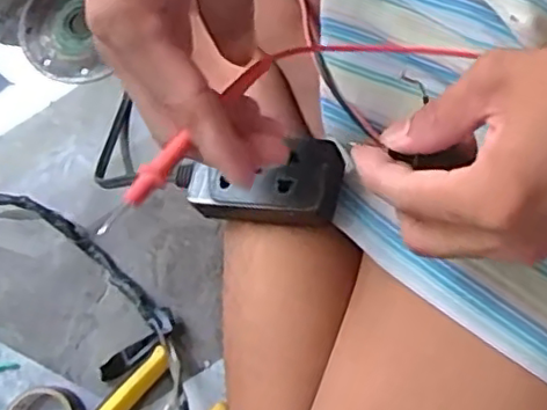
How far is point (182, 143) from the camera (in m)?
0.28
